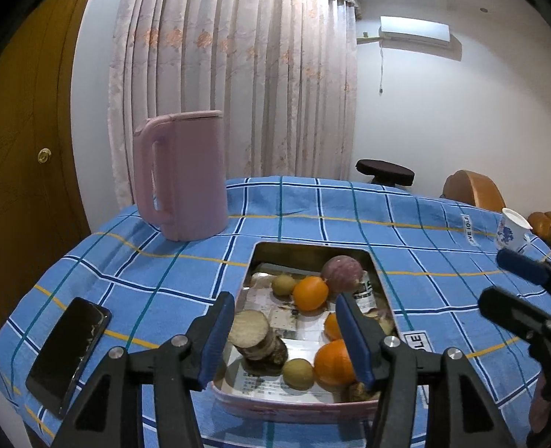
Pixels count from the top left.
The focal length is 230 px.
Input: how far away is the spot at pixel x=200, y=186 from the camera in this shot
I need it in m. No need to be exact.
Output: 0.35 m.
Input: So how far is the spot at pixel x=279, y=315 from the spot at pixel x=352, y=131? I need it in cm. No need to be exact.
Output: Estimated: 263 cm.
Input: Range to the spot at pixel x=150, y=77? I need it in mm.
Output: That's 674 mm.
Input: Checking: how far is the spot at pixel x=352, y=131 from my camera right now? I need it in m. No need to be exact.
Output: About 2.40 m.
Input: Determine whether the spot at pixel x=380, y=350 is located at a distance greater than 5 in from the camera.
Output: Nope.
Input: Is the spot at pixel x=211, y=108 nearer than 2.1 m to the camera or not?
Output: Yep.
